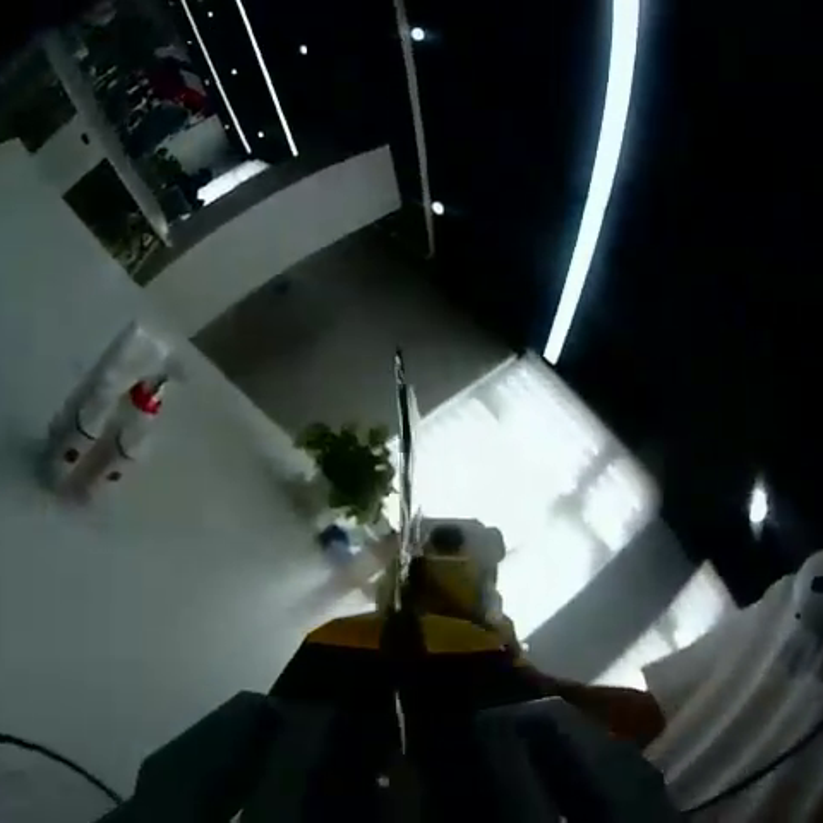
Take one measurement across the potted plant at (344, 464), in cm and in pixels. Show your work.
Physical size ≈ 29.8 cm
Opposite edges: (342, 515), (347, 426)
Size in pixels = √((347 − 342)² + (515 − 426)²) = 89 px
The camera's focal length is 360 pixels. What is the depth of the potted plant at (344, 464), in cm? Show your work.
Depth = focal length × physical size ÷ size in pixels = 360 × 29.8 ÷ 89 = 120.5 cm
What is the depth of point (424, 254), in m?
3.155
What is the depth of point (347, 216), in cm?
244.4
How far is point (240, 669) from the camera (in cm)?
33.8
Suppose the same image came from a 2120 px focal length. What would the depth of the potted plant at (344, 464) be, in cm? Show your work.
Depth = focal length × physical size ÷ size in pixels = 2120 × 29.8 ÷ 89 = 709.8 cm
